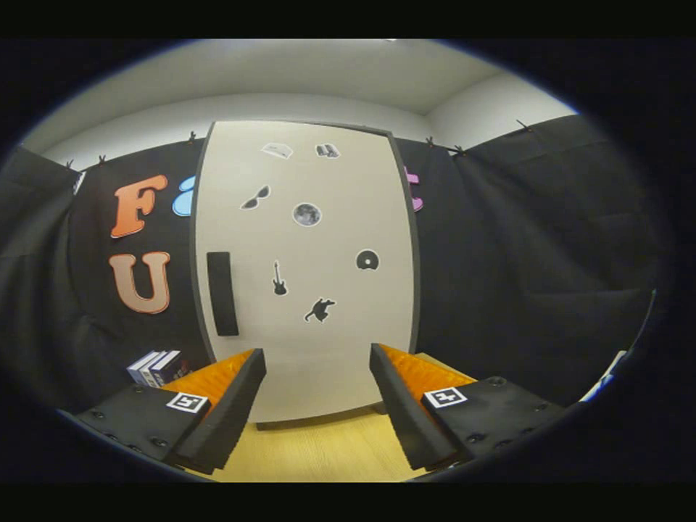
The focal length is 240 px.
<question>What is the Euclidean distance between the tall white cabinet at 309,268 and the dark vertical handle at 222,293?
Options: 71 mm | 143 mm</question>
<answer>143 mm</answer>
<question>The point at 446,249 vs the tall white cabinet at 309,268, which is nearer the lens?
Options: the point at 446,249 | the tall white cabinet at 309,268</question>
<answer>the tall white cabinet at 309,268</answer>
<question>Is the point at 333,351 nearer than 700 mm to the camera or not?
Options: Yes | No</question>
<answer>Yes</answer>
<question>Tell me if the dark vertical handle at 222,293 is farther away than the point at 141,291.
Options: No | Yes</question>
<answer>No</answer>
<question>How far is the point at 278,206 from where the picture was taken?
Options: 1503 mm | 174 mm | 733 mm | 357 mm</question>
<answer>357 mm</answer>
<question>Seen from the camera, which is farther off, the point at 155,373 or the point at 170,288?
Options: the point at 155,373 | the point at 170,288</question>
<answer>the point at 170,288</answer>
<question>Is the point at 119,296 at less than 300 mm from the camera?
Options: No | Yes</question>
<answer>No</answer>
<question>What's the distance between the point at 333,351 and the point at 446,249?
Options: 1789 mm | 915 mm</question>
<answer>915 mm</answer>
